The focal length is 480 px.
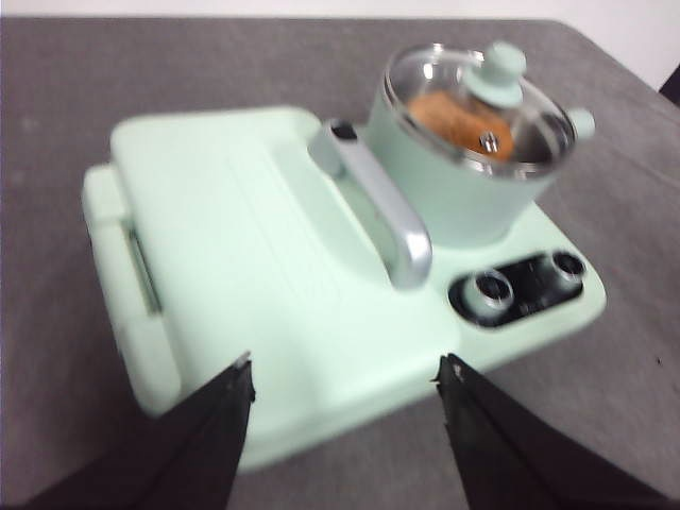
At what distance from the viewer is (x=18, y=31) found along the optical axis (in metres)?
0.520

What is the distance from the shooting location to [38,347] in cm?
31.7

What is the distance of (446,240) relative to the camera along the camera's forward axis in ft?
1.249

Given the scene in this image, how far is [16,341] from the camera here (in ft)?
1.036

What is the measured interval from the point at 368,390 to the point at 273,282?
3.32 inches

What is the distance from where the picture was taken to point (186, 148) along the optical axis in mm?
344

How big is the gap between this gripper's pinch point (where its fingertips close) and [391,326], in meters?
0.169

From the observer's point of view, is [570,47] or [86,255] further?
[570,47]

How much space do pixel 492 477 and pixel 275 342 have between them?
18.9 centimetres

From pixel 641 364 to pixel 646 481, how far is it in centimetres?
11.1

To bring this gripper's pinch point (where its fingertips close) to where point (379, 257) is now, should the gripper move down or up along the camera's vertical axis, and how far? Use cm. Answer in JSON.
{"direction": "up", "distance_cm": 2.8}

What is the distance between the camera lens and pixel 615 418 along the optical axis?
39.8cm

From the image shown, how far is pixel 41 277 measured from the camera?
1.142ft

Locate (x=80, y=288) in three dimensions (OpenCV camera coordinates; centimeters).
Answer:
(-19.3, 2.4, 35.1)

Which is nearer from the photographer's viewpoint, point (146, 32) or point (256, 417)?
point (256, 417)

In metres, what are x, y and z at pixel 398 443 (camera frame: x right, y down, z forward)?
(0.036, 0.132, 0.338)

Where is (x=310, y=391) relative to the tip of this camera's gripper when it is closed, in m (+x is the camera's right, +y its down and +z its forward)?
(-0.020, 0.042, 0.129)

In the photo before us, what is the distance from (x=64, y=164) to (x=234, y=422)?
0.401m

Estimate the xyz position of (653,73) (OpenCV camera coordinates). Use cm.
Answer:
(85.3, -50.7, 134.8)

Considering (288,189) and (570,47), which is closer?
(288,189)

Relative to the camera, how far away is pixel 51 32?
0.532 metres

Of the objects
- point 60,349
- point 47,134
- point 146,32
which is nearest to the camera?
point 60,349

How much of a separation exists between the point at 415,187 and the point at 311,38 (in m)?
0.413

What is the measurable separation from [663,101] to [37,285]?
0.968m

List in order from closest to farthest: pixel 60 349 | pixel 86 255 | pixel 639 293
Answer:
pixel 60 349
pixel 86 255
pixel 639 293

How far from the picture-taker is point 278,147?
1.219 ft

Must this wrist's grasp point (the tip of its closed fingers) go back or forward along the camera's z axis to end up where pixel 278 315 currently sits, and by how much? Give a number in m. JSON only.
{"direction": "forward", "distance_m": 0.153}
